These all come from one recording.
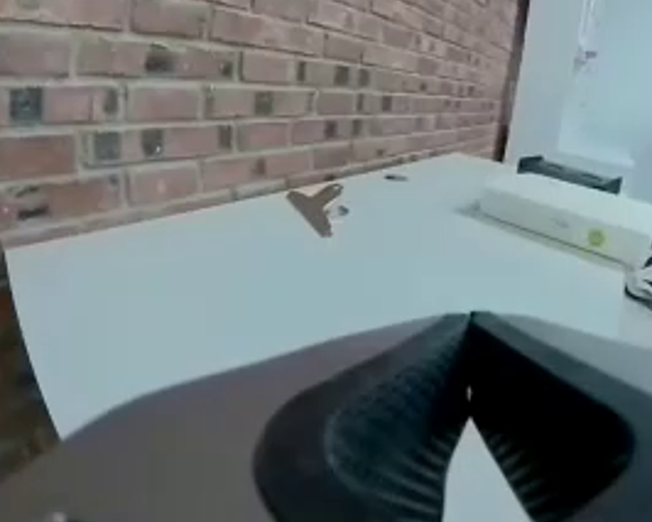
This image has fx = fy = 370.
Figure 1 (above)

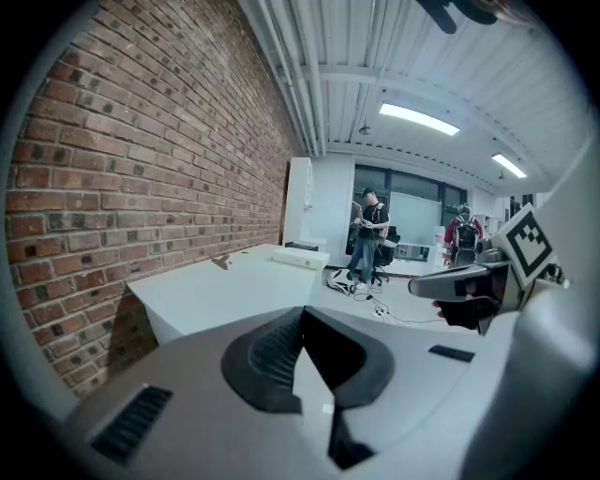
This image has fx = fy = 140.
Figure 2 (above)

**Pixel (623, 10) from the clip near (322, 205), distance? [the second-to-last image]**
The distance separating pixel (623, 10) and the clip near (322, 205) is roughly 2736 mm.

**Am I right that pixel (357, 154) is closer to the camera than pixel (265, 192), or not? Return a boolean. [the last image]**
false

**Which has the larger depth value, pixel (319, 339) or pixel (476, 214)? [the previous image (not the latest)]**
Given pixel (319, 339) and pixel (476, 214), the farther one from the lens is pixel (476, 214).

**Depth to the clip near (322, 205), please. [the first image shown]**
The distance from the camera to the clip near (322, 205) comes out to 635 mm.

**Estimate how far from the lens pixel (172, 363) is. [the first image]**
In camera coordinates, pixel (172, 363) has a depth of 342 mm.

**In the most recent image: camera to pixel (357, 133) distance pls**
Relative to the camera, pixel (357, 133) sits at a depth of 2315 mm.

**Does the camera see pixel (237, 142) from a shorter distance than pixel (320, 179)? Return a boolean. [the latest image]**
true

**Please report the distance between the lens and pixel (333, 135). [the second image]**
Pixel (333, 135) has a depth from the camera of 2520 mm.

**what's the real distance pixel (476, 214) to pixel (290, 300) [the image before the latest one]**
Pixel (476, 214) and pixel (290, 300) sit about 425 mm from each other.

